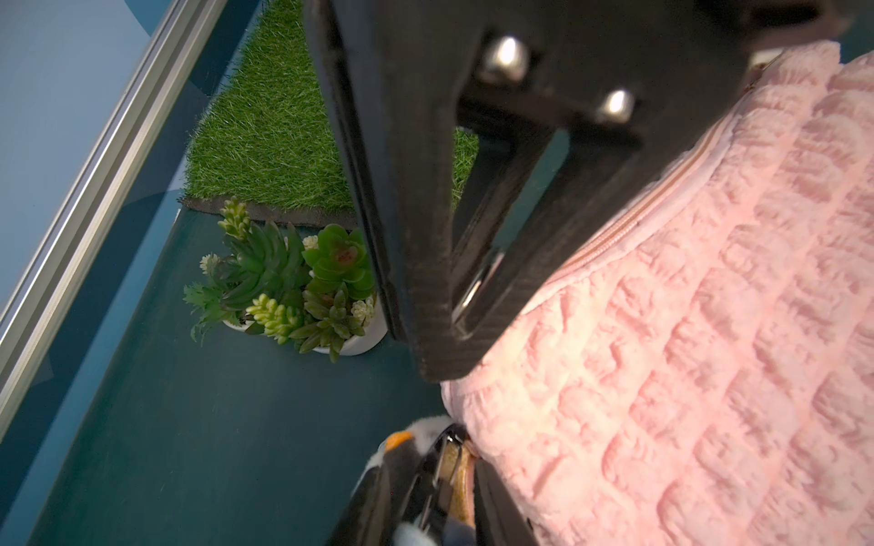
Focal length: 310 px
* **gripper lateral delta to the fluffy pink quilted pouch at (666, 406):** right 0.085 m
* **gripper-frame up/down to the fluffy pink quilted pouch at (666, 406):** up 0.004 m
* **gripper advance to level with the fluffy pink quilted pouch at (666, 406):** 0.019 m
